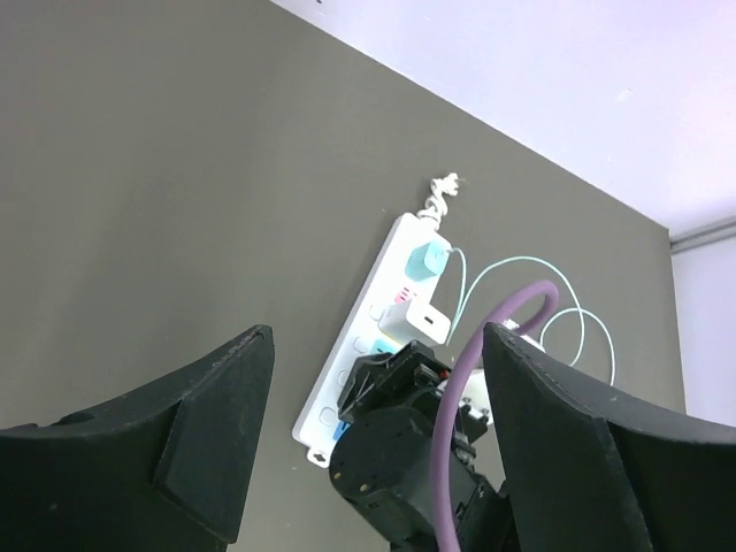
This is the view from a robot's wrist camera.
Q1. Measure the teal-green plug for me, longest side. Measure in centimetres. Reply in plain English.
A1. My estimate is 5.8 cm.

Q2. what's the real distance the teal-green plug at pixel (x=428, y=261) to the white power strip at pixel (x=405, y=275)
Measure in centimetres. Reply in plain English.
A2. Estimated: 3.4 cm.

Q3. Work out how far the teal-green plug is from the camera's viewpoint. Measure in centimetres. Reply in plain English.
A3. The camera is 54.1 cm from the teal-green plug.

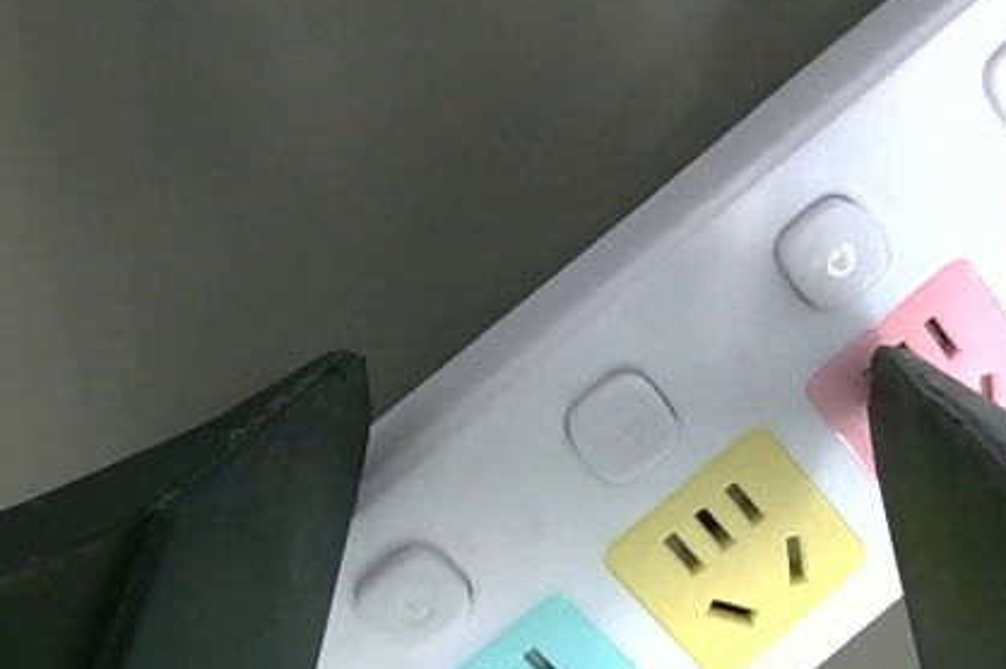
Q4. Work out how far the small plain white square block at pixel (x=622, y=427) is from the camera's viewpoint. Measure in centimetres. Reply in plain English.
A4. The camera is 13.6 cm from the small plain white square block at pixel (x=622, y=427).

